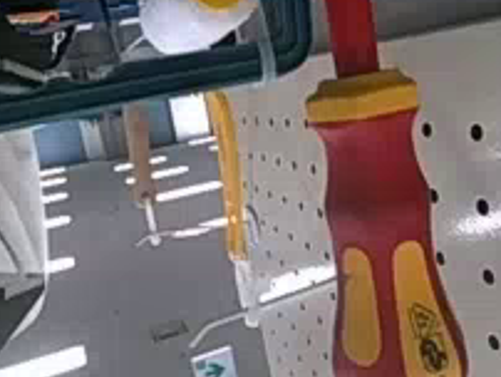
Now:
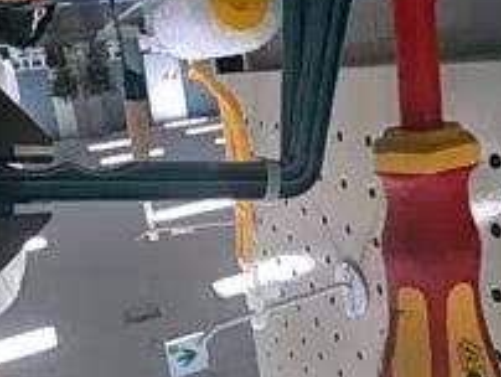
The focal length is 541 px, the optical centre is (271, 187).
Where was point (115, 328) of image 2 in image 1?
[142, 345]
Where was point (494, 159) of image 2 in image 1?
[476, 130]
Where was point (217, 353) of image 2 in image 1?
[243, 367]
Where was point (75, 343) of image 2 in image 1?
[103, 360]
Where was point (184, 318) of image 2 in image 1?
[211, 333]
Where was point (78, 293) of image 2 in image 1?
[105, 311]
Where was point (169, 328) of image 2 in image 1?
[196, 343]
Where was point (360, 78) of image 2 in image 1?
hidden
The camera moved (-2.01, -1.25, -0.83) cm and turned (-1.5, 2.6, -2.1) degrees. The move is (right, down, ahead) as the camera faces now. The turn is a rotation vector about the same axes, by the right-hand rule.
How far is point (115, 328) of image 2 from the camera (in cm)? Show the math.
In image 1: (142, 345)
Lens distortion: small
Without the rotation = (142, 345) rotated by (1.5, -2.6, 2.1) degrees = (111, 326)
Disparity in x = 111 − 115 = -4 px, too small to triangulate
Depth ≈ 323.2 cm
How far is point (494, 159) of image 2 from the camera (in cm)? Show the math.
In image 1: (476, 130)
Lens distortion: small
Without the rotation = (476, 130) rotated by (1.5, -2.6, 2.1) degrees = (451, 124)
Disparity in x = 451 − 494 = -43 px
Pixels from centre = 451 − 271 = 180 px
Depth = (focal length × move right − pixels from centre × move ahead) / disparity = (541 × (-2.01) − 180 × (-0.83)) / (-43) = (-1087.41 − (-149.4)) / (-43) = -938.01 / (-43) = 21.8 cm
